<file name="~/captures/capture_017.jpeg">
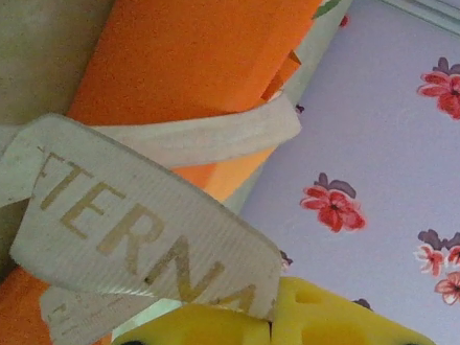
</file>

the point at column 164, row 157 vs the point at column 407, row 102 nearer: point at column 164, row 157
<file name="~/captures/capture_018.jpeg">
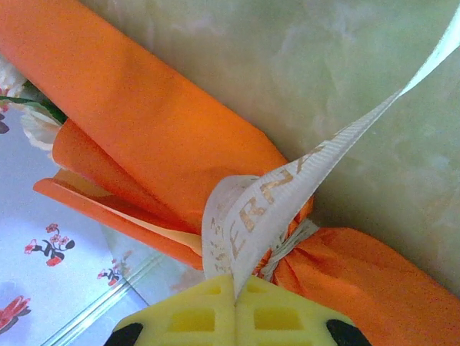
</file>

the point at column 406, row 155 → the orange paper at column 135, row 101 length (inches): 5
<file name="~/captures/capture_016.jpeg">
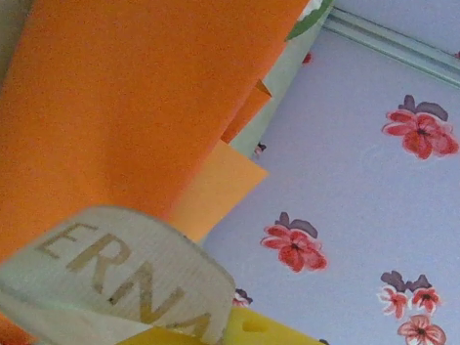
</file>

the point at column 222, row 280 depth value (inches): 3
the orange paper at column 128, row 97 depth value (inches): 4
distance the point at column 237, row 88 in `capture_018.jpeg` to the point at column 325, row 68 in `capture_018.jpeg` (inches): 2
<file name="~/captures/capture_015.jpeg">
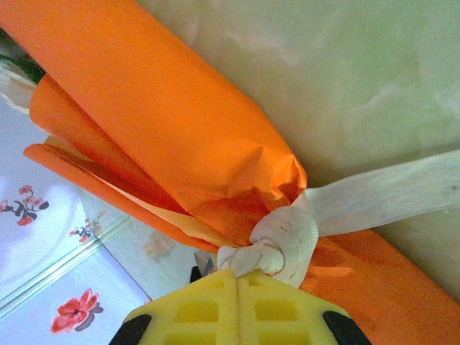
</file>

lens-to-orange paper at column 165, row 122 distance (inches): 5
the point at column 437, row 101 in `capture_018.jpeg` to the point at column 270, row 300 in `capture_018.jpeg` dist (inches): 4
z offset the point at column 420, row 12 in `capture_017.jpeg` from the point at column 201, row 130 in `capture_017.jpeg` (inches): 18
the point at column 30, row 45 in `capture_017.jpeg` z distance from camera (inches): 6
